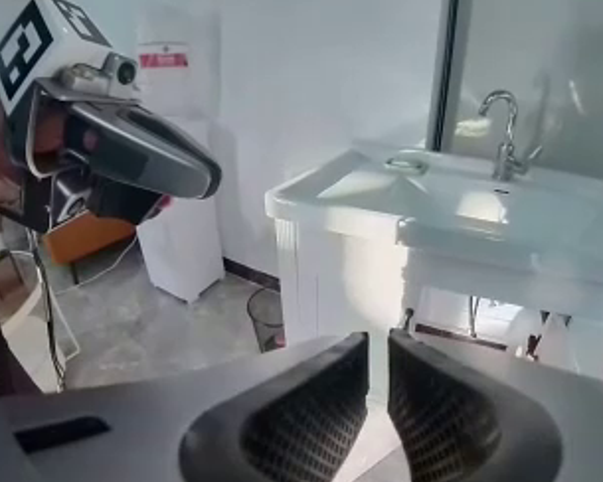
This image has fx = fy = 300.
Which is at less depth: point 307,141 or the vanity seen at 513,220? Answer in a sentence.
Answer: Of point 307,141 and the vanity seen at 513,220, nearest the camera position is the vanity seen at 513,220.
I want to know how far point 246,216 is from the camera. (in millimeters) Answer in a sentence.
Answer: Point 246,216 appears at a camera distance of 1455 millimeters.
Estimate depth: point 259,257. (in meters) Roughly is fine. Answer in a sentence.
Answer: Point 259,257 has a depth from the camera of 1.54 meters.
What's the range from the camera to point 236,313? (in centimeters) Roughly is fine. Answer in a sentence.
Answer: Seen from the camera, point 236,313 lies at a depth of 149 centimeters.
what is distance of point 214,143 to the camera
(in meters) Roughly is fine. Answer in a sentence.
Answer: In camera coordinates, point 214,143 has a depth of 1.38 meters.
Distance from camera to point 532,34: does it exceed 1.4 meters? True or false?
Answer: false
